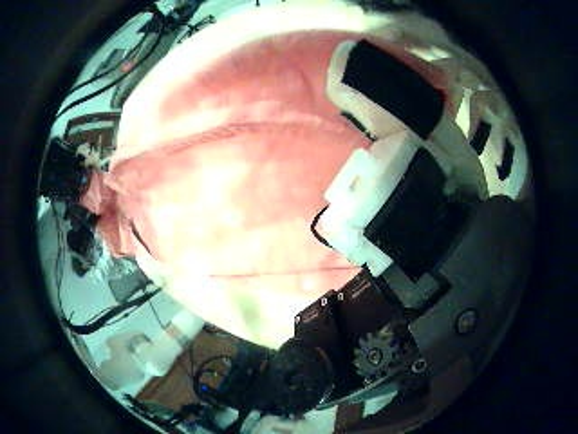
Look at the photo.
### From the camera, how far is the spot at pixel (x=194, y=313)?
13.3 inches

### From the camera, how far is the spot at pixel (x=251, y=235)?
6.5 inches

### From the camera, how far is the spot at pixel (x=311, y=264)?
6.1 inches

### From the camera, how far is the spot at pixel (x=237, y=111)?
5.0 inches

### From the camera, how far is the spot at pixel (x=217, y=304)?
9.8 inches

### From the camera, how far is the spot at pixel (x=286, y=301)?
7.3 inches

